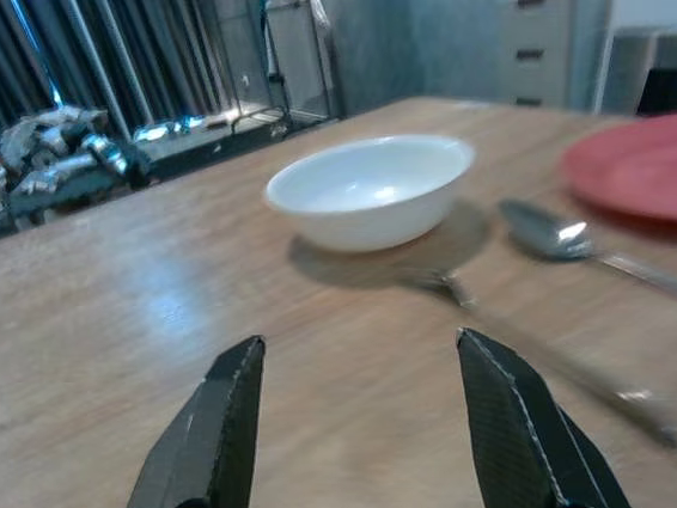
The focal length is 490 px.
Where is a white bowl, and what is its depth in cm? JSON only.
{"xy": [369, 194], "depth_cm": 40.0}
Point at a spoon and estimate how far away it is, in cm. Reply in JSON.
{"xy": [544, 233], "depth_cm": 28.6}
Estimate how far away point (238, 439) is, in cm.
7.8
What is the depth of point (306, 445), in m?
0.21
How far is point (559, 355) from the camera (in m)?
0.22
